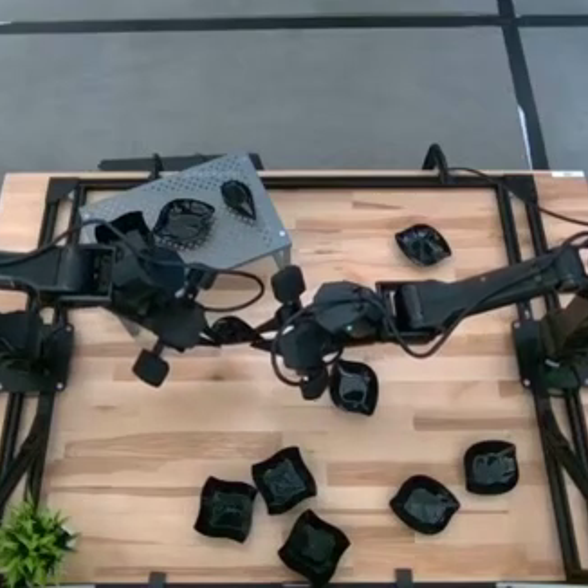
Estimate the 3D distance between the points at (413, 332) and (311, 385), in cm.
17.2
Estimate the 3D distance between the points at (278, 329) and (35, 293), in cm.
31.8
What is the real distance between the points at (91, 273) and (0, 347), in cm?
28.0
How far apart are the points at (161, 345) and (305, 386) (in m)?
0.21
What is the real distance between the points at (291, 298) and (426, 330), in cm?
18.4
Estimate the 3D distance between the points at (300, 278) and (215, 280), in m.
0.12
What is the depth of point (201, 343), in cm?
84.5
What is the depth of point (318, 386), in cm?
81.0
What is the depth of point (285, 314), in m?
0.80
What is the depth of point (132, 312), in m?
0.76
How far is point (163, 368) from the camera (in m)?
0.80
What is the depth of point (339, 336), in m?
0.77
